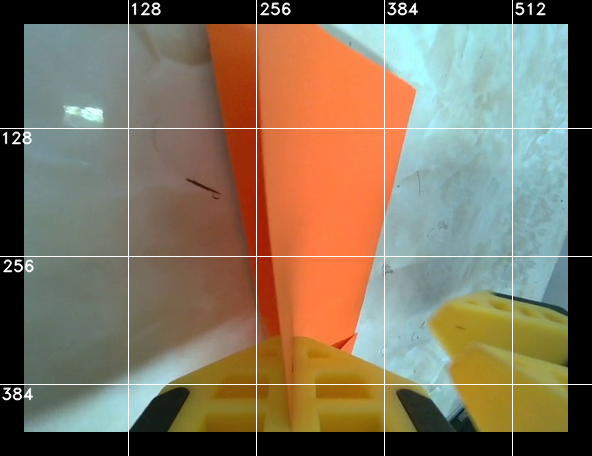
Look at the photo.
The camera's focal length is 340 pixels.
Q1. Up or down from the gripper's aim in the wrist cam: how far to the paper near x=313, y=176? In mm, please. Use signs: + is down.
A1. -40

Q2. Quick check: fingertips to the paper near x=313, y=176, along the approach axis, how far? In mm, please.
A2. 37

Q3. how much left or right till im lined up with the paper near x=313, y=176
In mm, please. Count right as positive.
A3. 6

